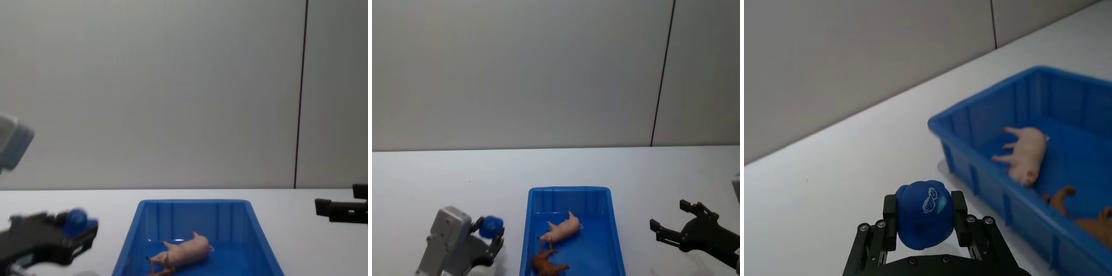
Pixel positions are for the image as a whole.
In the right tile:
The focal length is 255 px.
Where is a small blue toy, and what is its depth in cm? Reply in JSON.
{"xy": [924, 214], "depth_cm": 15.3}
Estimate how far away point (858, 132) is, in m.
0.42
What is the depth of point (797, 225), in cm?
27.9
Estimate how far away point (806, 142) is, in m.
0.43
